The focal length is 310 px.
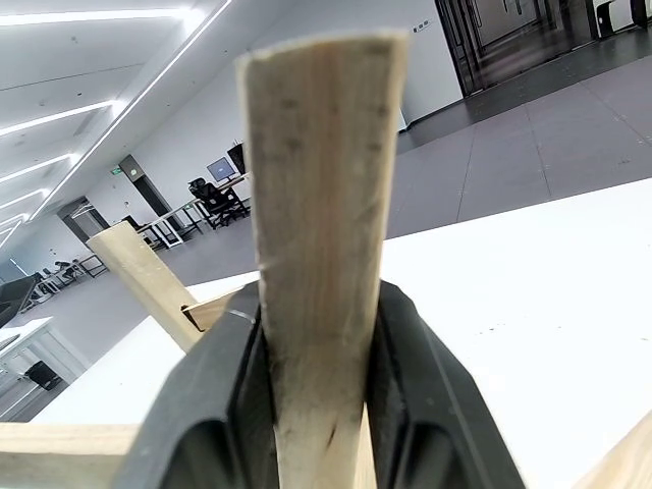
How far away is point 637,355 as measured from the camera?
19.1 cm

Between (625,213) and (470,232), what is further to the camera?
(470,232)

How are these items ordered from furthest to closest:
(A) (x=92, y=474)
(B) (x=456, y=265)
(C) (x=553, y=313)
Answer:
(B) (x=456, y=265)
(C) (x=553, y=313)
(A) (x=92, y=474)

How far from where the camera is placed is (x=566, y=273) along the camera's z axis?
0.888 feet

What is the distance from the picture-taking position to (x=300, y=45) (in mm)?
47

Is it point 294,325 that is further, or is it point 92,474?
point 92,474

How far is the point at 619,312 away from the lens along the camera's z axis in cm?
21.9

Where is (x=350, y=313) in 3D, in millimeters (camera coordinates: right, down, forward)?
(5, 10, 63)

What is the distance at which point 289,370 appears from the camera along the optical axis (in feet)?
0.220

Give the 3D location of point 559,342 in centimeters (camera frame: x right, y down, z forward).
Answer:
(17.0, 5.8, 22.3)

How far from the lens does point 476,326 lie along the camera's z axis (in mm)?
272

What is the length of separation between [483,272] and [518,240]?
5.7cm

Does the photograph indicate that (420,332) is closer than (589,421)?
Yes

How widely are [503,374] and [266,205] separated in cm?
23.8

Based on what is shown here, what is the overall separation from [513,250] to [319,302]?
0.338 meters

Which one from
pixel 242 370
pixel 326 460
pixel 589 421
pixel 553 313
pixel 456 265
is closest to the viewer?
pixel 242 370

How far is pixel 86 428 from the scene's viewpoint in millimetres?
138

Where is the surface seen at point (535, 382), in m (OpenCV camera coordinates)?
(0.143, 0.082, 0.210)

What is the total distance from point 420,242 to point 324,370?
15.76 inches

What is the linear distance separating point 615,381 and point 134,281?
0.340 meters

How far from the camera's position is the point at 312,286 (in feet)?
0.200

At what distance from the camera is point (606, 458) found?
13.9 centimetres
